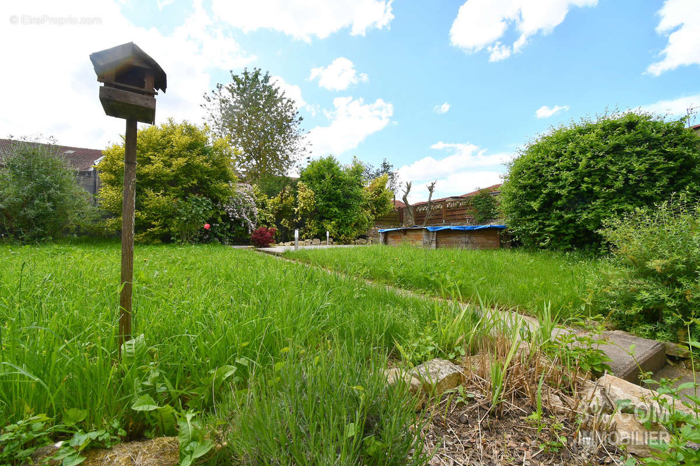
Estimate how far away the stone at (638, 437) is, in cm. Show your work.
Endpoints: (610, 416), (667, 443)
Real size: about 21.5 cm
Size in the image = sqrt((667 - 610)^2 + (443 - 416)^2) = 63 px
Focal length: about 290 px
Distance = focal length * real size / size in the image = 290 * 21.5 / 63 = 99.0 cm
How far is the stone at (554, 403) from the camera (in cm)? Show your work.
Endpoints: (542, 393), (568, 412)
Real size: about 13.3 cm
Size in the image = sqrt((568 - 542)^2 + (412 - 393)^2) = 32 px
Distance = focal length * real size / size in the image = 290 * 13.3 / 32 = 120.5 cm
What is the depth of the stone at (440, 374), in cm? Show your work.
Endpoints: (410, 372), (463, 372)
Real size: about 23.2 cm
Size in the image = 463 - 410 = 53 px
Distance = focal length * real size / size in the image = 290 * 23.2 / 53 = 126.9 cm
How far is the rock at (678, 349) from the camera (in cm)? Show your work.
Endpoints: (664, 348), (690, 352)
Real size: about 16.2 cm
Size in the image = sqrt((690 - 664)^2 + (352 - 348)^2) = 26 px
Distance = focal length * real size / size in the image = 290 * 16.2 / 26 = 180.7 cm
